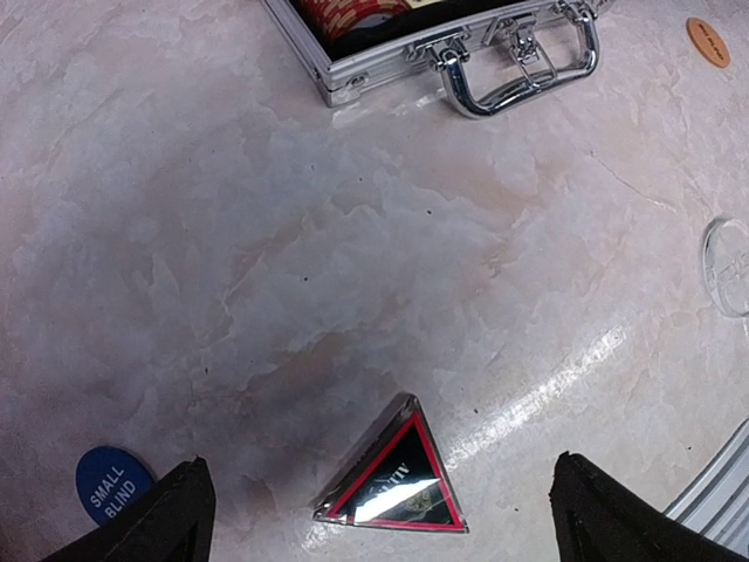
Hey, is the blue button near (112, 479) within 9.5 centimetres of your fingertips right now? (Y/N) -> N.
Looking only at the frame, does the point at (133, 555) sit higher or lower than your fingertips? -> The point at (133, 555) is lower in the frame.
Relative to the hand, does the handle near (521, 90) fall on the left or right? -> My answer: right.
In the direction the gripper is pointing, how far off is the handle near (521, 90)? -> 144 millimetres or so.
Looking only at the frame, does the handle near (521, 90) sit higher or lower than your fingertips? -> In the frame, the handle near (521, 90) appears higher than the fingertips.
